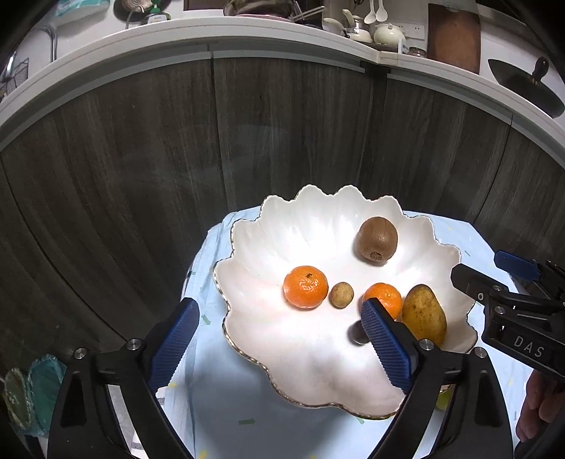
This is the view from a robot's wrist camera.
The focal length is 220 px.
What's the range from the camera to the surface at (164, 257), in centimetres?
It's roughly 40.3 cm from the lens.
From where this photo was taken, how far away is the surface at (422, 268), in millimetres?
Around 245 mm.
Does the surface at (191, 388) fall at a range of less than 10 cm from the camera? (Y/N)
N
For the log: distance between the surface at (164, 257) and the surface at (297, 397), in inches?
It's about 15.3 in.
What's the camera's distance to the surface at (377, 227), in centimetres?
Depth: 25.6 cm.
